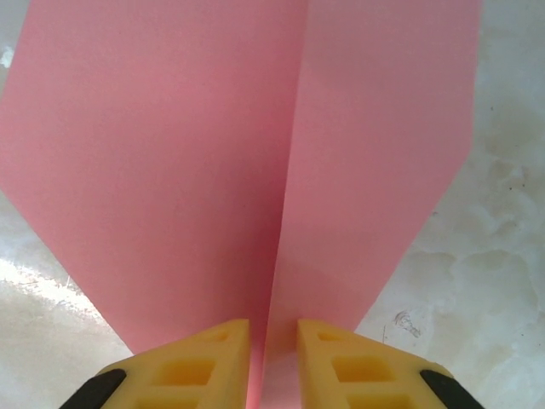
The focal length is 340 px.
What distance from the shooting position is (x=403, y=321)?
0.127 metres

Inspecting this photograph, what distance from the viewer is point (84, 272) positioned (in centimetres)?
9.6

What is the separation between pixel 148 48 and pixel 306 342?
86mm

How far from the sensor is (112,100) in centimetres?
9.1

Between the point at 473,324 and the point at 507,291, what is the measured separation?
0.064 ft

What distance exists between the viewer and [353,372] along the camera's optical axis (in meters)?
0.071

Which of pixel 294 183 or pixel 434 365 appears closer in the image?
pixel 434 365

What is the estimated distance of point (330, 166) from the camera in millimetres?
108

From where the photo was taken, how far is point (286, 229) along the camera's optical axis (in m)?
0.108

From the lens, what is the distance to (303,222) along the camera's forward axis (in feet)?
0.357

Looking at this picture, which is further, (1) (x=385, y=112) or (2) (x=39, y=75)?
(1) (x=385, y=112)

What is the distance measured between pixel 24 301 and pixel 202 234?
5.5 cm

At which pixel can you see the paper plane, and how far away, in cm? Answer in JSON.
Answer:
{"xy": [281, 170], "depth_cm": 10.5}

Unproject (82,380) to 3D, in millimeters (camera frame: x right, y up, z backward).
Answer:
(-60, -54, -105)

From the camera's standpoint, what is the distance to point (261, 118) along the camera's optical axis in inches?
3.97

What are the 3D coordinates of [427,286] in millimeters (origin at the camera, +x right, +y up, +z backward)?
(59, -30, -127)

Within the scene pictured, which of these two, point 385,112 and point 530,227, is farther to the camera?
point 530,227
